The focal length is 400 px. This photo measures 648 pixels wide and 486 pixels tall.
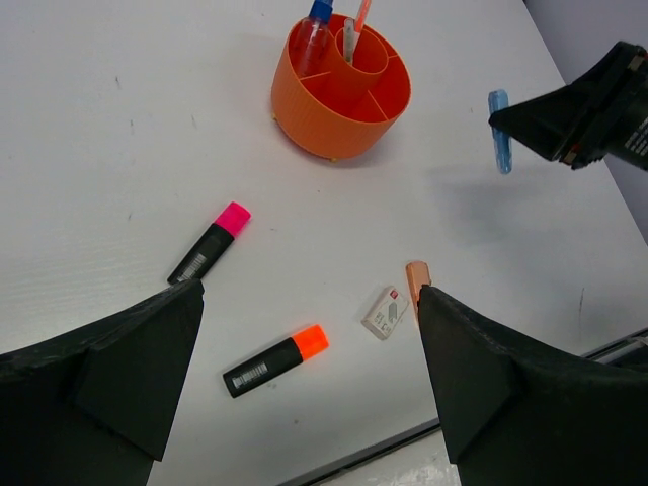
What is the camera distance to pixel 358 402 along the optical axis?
40.2cm

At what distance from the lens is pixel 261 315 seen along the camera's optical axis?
0.393 m

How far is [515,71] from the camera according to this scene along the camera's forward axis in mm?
711

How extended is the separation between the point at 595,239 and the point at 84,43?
0.757 meters

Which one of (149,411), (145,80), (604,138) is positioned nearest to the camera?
(149,411)

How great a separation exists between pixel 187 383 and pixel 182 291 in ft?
0.828

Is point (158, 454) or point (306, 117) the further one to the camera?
point (306, 117)

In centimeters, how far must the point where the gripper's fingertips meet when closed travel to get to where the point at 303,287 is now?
27.2

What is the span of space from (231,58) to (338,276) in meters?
0.297

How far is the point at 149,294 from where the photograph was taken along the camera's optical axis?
1.184ft

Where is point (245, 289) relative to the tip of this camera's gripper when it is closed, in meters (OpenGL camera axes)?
(-0.072, -0.025, -0.247)

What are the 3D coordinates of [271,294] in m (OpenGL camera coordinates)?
(-0.053, -0.048, -0.405)

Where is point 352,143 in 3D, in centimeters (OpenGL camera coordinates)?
(3.2, 11.5, -44.0)

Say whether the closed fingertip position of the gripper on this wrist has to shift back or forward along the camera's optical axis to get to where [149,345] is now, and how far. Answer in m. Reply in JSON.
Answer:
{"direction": "back", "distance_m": 0.043}

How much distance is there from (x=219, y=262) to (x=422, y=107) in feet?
1.255

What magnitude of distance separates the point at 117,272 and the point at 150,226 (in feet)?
0.174

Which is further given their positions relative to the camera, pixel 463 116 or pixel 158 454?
pixel 463 116

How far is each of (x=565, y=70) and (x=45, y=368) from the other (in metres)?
0.988

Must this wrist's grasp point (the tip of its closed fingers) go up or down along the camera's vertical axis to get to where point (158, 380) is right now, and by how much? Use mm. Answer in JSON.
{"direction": "down", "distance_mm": 21}

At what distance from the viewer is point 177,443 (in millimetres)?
331

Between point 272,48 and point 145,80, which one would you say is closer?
point 145,80

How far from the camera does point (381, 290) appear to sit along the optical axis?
1.491 ft

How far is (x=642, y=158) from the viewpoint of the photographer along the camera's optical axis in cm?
31.3

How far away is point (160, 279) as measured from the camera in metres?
0.368

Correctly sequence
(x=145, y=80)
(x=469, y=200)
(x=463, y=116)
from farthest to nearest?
(x=463, y=116) > (x=469, y=200) > (x=145, y=80)

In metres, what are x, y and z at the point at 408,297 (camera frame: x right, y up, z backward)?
(0.099, -0.059, -0.465)

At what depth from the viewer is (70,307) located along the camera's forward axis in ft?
1.094
